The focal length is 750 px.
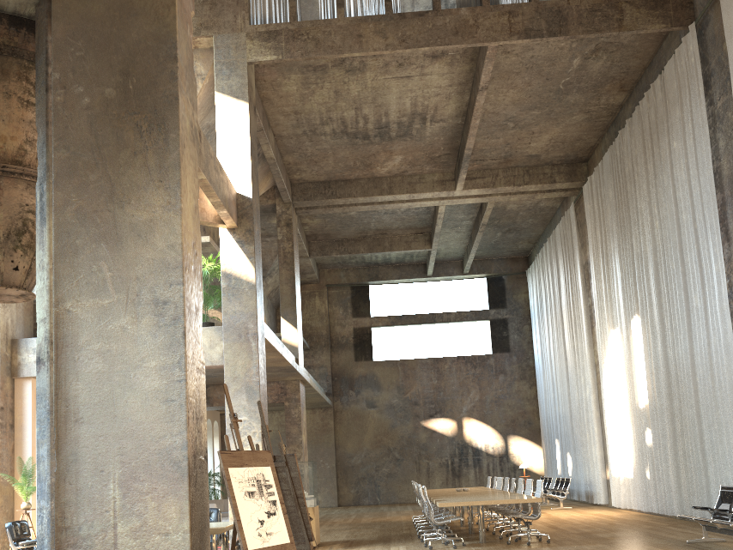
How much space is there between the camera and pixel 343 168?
20.7 meters

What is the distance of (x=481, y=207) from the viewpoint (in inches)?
939

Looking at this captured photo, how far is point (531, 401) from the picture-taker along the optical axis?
29050mm

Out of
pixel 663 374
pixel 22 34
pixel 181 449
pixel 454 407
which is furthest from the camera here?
pixel 454 407

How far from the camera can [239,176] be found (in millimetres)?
13753

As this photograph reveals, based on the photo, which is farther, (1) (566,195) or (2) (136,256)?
(1) (566,195)

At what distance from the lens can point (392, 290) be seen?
59.3 m

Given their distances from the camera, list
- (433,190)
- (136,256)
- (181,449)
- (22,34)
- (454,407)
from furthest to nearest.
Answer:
(454,407), (433,190), (22,34), (136,256), (181,449)

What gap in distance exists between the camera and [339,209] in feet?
72.8

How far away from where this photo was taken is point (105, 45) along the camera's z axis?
6.71 m

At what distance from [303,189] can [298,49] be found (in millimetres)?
7344

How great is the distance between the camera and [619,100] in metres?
18.0

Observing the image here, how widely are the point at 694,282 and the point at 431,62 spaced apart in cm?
667

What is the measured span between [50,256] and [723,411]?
1078cm

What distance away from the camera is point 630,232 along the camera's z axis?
56.8 feet

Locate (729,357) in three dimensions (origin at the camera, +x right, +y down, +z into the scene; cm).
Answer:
(597, 136, 1246)

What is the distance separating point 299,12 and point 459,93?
413 cm

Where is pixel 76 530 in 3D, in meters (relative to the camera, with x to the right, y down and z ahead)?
(-2.28, 2.00, 5.68)

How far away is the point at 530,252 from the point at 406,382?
22.7 feet

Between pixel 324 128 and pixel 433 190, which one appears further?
pixel 433 190

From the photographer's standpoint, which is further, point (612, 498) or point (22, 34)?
point (612, 498)

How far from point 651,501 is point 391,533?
584cm

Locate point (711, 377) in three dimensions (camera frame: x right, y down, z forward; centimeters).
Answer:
(596, 177, 1305)
